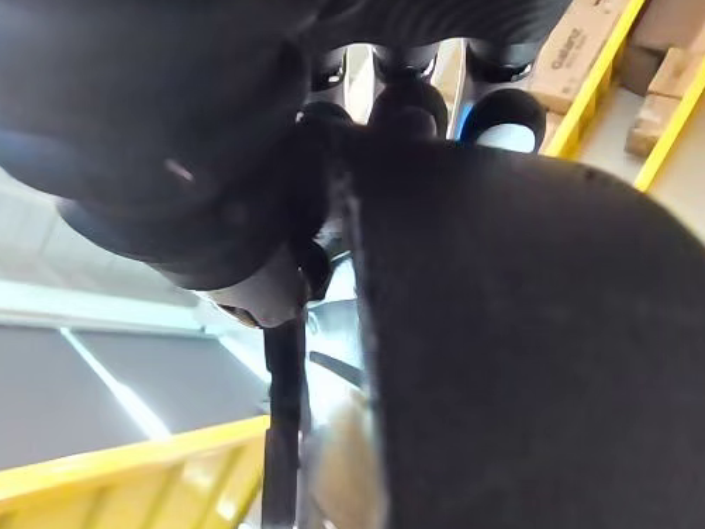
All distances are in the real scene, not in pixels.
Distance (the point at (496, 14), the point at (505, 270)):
0.046 metres
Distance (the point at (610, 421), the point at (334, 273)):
0.049 metres
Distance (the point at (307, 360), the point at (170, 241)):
0.045 metres
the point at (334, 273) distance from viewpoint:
0.079 metres
